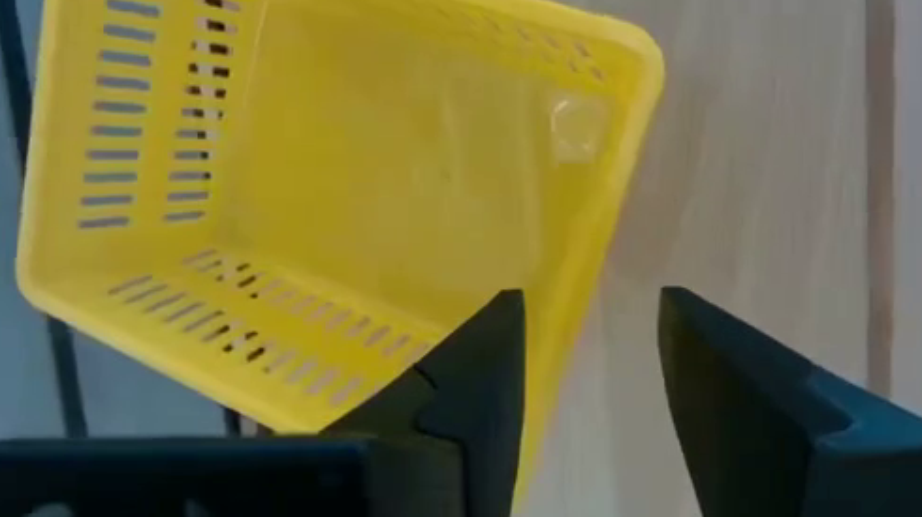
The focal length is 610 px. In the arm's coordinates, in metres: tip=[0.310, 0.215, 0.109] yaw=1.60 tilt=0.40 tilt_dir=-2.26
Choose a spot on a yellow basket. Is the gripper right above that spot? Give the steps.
Yellow basket: pixel (337, 126)
Where the gripper would land: (646, 254)
Error right in the image ≈ -0.103 m
Error up in the image ≈ 0.039 m
Image right, in the arm's axes = (cos(yaw), sin(yaw)) = (cos(1.60), sin(1.60)) = (-0.029, 1.000)
Image up, in the arm's axes = (-sin(yaw), cos(yaw)) = (-1.000, -0.029)
Move = error right × image right + error up × image up = -0.103 × (-0.029, 1.000) + 0.039 × (-1.000, -0.029) = (-0.036, -0.104) m
Goal = tip + move = (0.310, 0.215) + (-0.036, -0.104) = (0.274, 0.111) m
Length of the move = √((-0.036)² + (-0.104)²) = 0.110 m
Lined up (within 0.02 m)? 0.110 ≥ 0.02, so no
